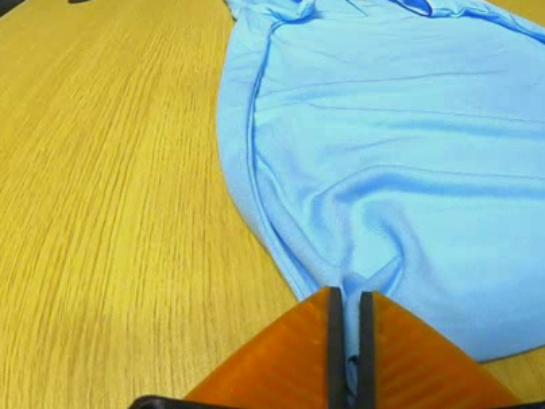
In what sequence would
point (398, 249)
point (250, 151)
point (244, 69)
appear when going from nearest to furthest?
point (398, 249), point (250, 151), point (244, 69)

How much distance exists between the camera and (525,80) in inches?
10.48

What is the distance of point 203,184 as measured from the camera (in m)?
0.21

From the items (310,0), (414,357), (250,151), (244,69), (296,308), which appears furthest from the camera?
(310,0)

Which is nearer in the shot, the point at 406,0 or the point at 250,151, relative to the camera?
the point at 250,151

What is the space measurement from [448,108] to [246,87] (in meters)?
0.13

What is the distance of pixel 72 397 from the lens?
0.13m

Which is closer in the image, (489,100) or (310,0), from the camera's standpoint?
(489,100)

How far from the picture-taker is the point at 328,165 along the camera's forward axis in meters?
0.21

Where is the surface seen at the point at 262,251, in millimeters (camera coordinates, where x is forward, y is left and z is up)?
(182, 5, -23)

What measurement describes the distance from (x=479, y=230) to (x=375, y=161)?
67 millimetres

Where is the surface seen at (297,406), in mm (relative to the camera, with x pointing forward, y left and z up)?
(91, -3, -54)

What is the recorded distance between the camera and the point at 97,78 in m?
0.31

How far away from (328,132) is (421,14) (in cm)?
24.2

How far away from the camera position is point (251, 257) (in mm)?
181

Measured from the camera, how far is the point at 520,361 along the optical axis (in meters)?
0.13

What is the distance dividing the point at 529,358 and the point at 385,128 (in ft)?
0.53

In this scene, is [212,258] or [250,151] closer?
[212,258]

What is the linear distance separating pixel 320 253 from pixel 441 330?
0.06 meters

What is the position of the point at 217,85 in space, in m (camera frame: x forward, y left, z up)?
(0.288, 0.040, 0.092)

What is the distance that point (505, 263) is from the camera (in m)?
0.16

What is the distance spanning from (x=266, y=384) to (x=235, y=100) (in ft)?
0.67

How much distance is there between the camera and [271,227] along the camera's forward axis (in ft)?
0.62
